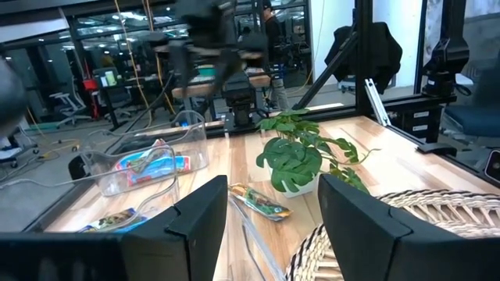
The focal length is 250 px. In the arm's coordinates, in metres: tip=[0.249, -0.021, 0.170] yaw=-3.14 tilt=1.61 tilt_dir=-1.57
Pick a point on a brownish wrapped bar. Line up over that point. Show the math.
Brownish wrapped bar: at (254, 200)
Going straight down, the gripper lands: below the image
Gap right in the image: about -0.032 m
Gap up in the image: about 0.269 m
Image right, in the arm's axes = (cos(yaw), sin(yaw)) = (cos(-3.14), sin(-3.14)) = (-1.000, -0.002)
Image up, in the arm's axes = (-sin(yaw), cos(yaw)) = (0.002, -1.000)
Move = gap right * image right + gap up * image up = -0.032 * (-1.000, -0.002) + 0.269 * (0.002, -1.000) = (0.033, -0.269) m
Target = tip + move = (0.249, -0.021) + (0.033, -0.269) = (0.282, -0.290) m
Distance to move = sqrt(0.033^2 + (-0.269)^2) = 0.271 m
Lined up before moving (within 0.02 m)? 0.271 >= 0.02, so no
